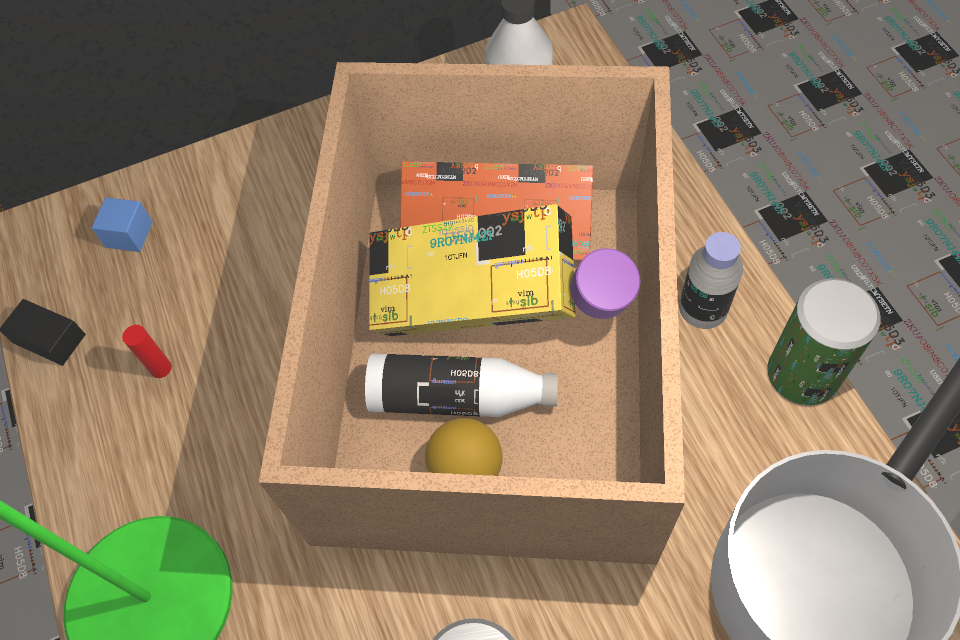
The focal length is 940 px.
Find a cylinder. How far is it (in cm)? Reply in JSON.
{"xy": [147, 351], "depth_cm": 86.2}
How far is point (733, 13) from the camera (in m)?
2.014
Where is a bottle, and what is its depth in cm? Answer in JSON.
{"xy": [711, 281], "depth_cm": 83.1}
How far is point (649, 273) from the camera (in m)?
0.814
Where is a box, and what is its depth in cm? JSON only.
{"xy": [472, 272], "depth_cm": 83.6}
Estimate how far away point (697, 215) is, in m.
0.963
